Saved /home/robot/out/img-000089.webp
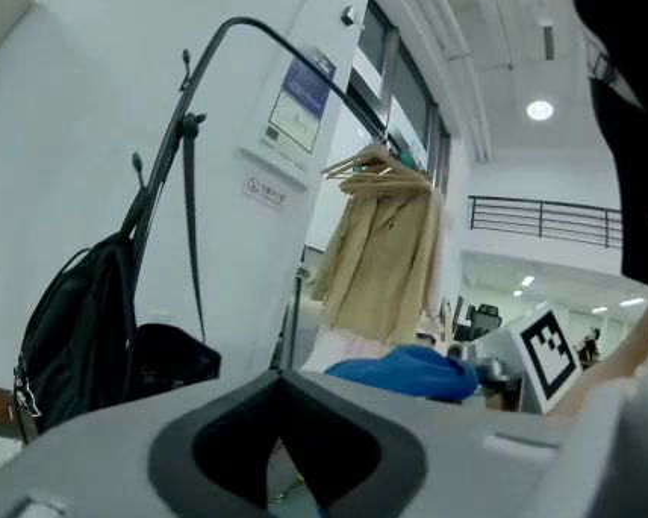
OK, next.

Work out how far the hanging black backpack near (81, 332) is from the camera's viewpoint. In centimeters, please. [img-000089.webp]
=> 23.8
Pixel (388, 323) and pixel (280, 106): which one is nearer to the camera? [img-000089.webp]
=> pixel (388, 323)
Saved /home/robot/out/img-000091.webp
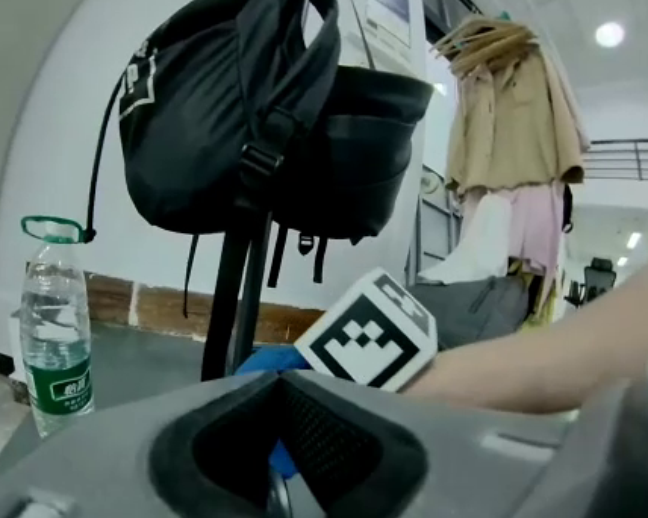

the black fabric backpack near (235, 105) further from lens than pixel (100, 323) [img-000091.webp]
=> No.
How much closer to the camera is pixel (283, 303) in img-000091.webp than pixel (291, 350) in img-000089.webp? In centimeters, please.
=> 66.2
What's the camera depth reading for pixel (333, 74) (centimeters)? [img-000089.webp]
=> 122.2
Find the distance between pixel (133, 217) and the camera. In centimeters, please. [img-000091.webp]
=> 51.6
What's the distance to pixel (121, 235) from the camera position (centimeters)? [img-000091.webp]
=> 50.2
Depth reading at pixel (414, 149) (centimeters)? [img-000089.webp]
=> 284.5
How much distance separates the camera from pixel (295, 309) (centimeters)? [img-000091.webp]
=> 81.8
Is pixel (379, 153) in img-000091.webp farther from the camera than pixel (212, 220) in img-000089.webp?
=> No.
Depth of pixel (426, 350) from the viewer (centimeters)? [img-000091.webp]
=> 13.0
